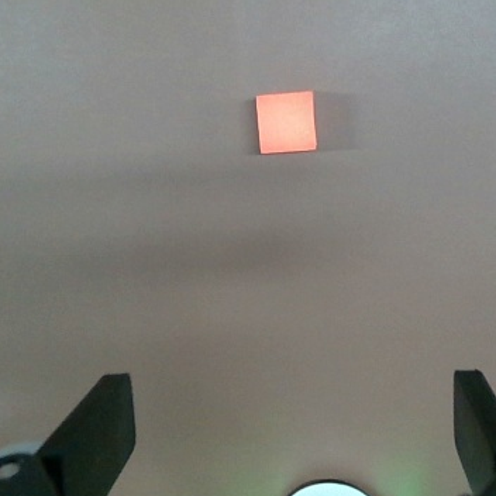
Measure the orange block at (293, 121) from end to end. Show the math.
Physical size ≈ 6.1 cm
Opposite edges: (257, 124), (314, 120)
Size in the image = √((314 − 257)² + (124 − 120)²) = 57 px
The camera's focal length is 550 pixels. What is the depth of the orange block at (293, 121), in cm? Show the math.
Distance = focal length × physical size / size in the image = 550 × 6.1 / 57 = 58.9 cm
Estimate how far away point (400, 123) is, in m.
0.640
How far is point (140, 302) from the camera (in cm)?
69.2
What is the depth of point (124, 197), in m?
0.666
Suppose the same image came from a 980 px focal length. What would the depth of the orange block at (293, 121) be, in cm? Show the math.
Distance = focal length × physical size / size in the image = 980 × 6.1 / 57 = 104.9 cm
